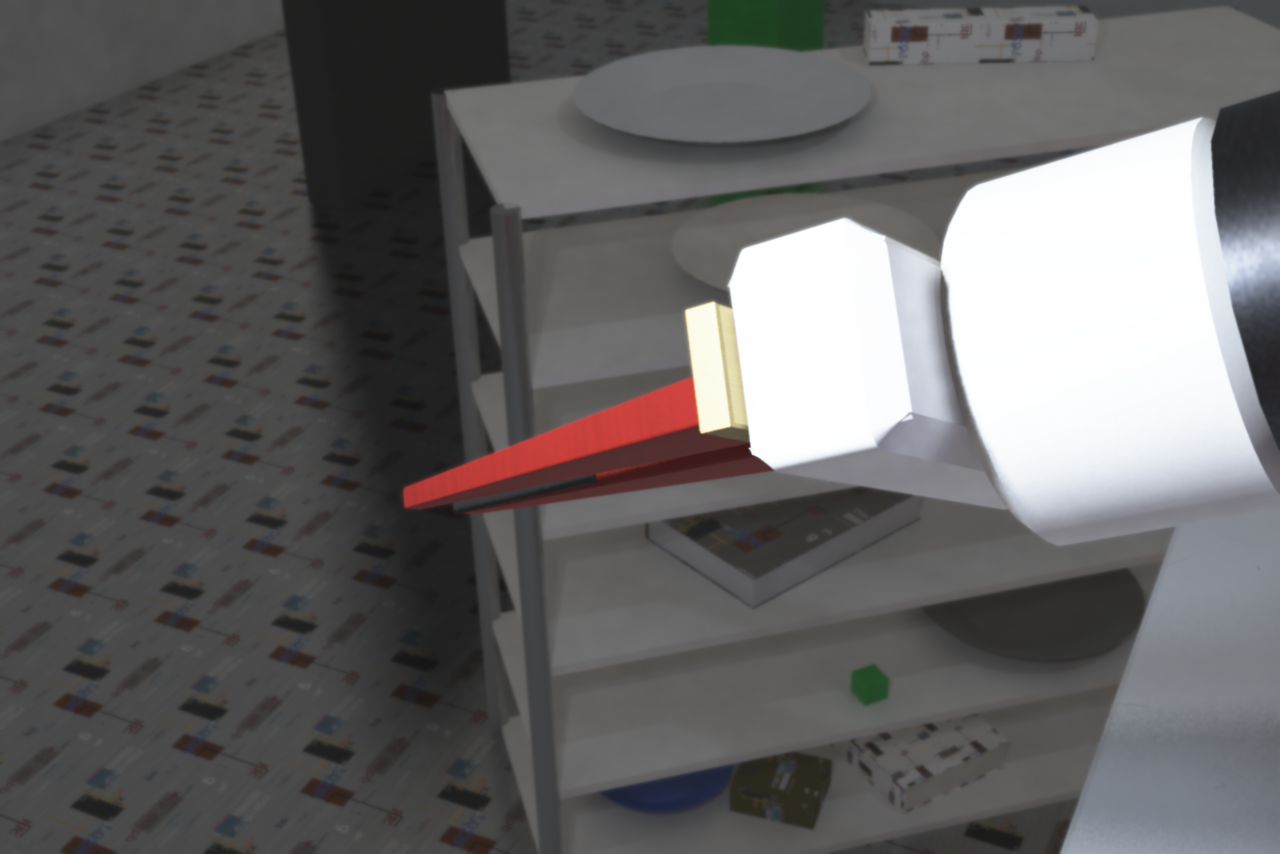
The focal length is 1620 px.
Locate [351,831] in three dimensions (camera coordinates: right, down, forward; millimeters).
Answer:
(-276, 387, 1547)

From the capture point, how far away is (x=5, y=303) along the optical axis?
2.587 metres

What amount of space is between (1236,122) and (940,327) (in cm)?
5.0

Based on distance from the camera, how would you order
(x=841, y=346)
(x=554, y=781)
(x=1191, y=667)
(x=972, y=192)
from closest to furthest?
(x=841, y=346) → (x=972, y=192) → (x=1191, y=667) → (x=554, y=781)

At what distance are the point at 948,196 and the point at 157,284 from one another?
158.7 cm

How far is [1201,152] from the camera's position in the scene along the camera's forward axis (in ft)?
0.752

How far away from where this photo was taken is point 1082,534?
0.817ft

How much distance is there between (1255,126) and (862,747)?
1.397 m

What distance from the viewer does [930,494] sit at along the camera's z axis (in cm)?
27.6

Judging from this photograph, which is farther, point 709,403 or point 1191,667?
point 1191,667

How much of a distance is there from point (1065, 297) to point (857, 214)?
3.882 ft

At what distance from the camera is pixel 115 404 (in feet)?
7.509

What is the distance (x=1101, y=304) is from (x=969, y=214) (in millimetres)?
29

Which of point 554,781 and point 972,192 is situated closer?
point 972,192

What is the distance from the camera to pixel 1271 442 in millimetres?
224

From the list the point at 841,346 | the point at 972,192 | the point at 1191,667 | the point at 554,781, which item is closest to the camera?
the point at 841,346

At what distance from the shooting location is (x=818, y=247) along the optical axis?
231mm

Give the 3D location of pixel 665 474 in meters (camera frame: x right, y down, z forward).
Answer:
(0.005, 0.009, 0.308)

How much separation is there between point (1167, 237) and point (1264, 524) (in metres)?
0.426

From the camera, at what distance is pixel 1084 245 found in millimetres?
230

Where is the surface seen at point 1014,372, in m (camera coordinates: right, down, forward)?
(0.054, -0.008, 0.233)

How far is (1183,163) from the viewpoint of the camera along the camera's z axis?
0.228 m
